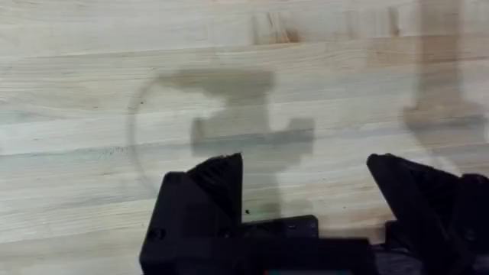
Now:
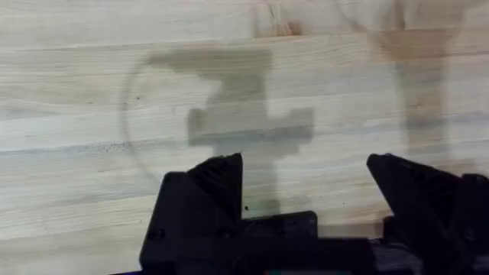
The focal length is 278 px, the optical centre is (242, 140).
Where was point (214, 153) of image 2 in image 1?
[214, 154]
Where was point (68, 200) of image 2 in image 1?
[72, 203]
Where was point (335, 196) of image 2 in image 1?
[336, 200]
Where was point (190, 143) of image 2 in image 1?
[192, 147]
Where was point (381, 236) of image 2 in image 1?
[383, 241]
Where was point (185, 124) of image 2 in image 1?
[187, 127]
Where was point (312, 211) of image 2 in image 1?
[313, 215]
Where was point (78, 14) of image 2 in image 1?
[86, 23]
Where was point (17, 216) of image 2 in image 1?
[22, 219]
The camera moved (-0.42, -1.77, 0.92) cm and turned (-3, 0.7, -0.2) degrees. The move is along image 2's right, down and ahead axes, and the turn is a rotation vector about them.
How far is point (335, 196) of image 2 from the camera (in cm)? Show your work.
In image 1: (336, 200)
Lens distortion: small
With the camera's turn undone = (336, 200) rotated by (3, -0.7, 0.2) degrees = (331, 185)
Disparity in y = 185 - 196 = -11 px
Pixels from centre = 185 - 140 = 45 px
Depth = (focal length · move down - pixels from centre · move ahead) / disparity = (278 · (-1.77) - 45 · 0.92) / (-11) = (-492.06 - 41.4) / (-11) = -533.46 / (-11) = 48.5 cm
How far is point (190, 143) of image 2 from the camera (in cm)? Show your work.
In image 1: (192, 147)
Lens distortion: small
With the camera's turn undone = (192, 147) rotated by (3, -0.7, 0.2) degrees = (188, 132)
Disparity in y = 132 - 143 = -11 px
Pixels from centre = 132 - 140 = -8 px
Depth = (focal length · move down - pixels from centre · move ahead) / disparity = (278 · (-1.77) - (-8) · 0.92) / (-11) = (-492.06 - (-7.36)) / (-11) = -484.7 / (-11) = 44.1 cm
